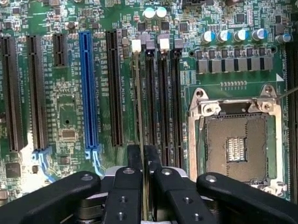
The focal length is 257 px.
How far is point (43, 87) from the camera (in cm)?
20.5
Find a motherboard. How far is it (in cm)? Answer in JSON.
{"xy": [64, 99], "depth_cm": 20.8}
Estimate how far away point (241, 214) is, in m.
0.090
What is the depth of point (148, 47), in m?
0.187
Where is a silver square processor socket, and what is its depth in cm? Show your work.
Location: (233, 146)
Opposite edges: (189, 143), (281, 139)
Span in the image = √((281 - 189)² + (143 - 139)²) = 92 px
True span ≈ 7.7 cm
Depth = focal length × true span / span in the image = 257 × 7.7 / 92 = 21.5 cm
